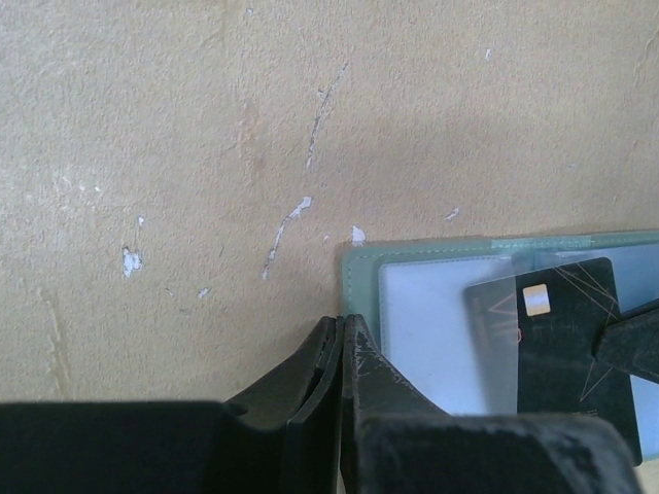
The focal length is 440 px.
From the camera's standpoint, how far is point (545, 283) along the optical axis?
156 millimetres

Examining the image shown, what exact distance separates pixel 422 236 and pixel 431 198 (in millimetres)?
14

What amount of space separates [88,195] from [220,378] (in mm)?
68

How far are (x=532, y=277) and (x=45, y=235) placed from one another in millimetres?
158

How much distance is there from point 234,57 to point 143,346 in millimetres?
93

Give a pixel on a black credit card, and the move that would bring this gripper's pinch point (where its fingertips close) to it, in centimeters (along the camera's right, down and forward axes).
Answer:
(562, 351), offset (8.2, 1.2, 0.9)

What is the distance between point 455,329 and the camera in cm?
15.9

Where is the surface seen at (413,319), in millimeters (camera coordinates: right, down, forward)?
(30, 26, 156)

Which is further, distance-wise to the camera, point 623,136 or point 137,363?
point 623,136

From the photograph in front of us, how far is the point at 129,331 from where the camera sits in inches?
5.49

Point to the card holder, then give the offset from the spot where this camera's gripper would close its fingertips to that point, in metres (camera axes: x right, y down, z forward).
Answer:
(419, 250), offset (0.027, -0.025, 0.009)

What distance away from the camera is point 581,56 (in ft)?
0.535

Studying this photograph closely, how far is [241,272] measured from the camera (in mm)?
145

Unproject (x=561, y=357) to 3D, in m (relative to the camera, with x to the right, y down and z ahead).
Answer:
(0.086, 0.041, 0.157)

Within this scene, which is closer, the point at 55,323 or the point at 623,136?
the point at 55,323

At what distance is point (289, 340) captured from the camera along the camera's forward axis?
5.92 inches

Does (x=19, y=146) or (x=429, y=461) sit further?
(x=19, y=146)

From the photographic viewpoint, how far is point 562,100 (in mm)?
163

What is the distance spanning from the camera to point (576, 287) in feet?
0.508
